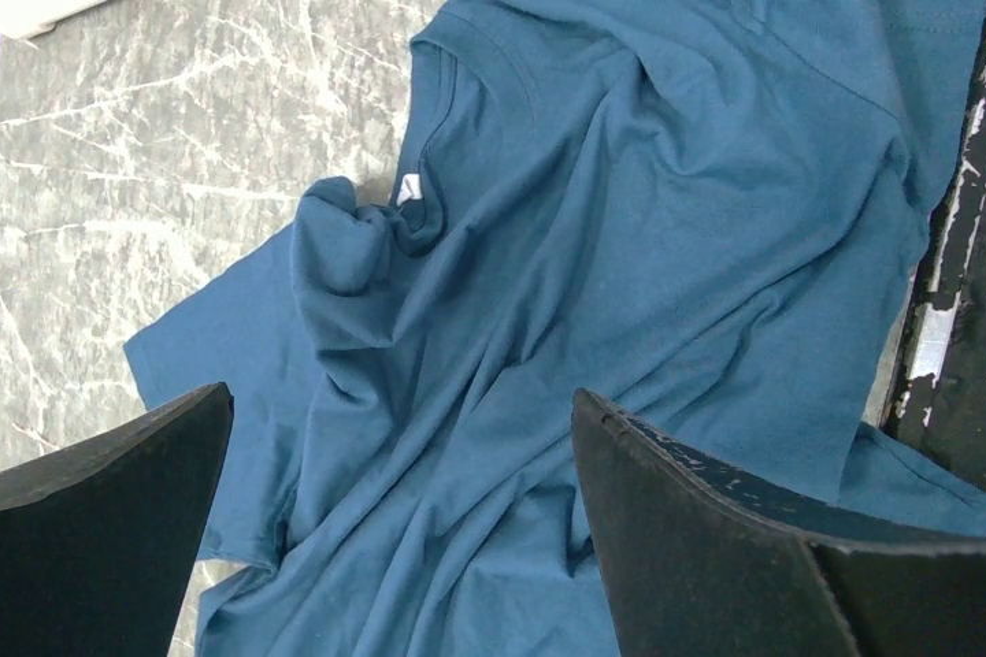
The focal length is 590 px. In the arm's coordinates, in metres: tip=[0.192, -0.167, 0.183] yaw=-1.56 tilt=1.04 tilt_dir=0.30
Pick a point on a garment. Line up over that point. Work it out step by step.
Garment: at (679, 156)
Where the gripper would land: (552, 392)
Gap right in the picture ≈ 0.059 m
Gap up in the picture ≈ 0.109 m
Picture right, in the arm's axes = (cos(yaw), sin(yaw)) = (cos(-1.56), sin(-1.56)) = (0.011, -1.000)
Picture up, in the arm's axes = (-sin(yaw), cos(yaw)) = (1.000, 0.011)
Move = gap right × picture right + gap up × picture up = 0.059 × (0.011, -1.000) + 0.109 × (1.000, 0.011) = (0.110, -0.058) m
New position = tip + move = (0.192, -0.167) + (0.110, -0.058) = (0.302, -0.225) m
Distance to move = √(0.110² + (-0.058)²) = 0.124 m
Already lined up (within 0.02 m)? 0.124 ≥ 0.02, so no
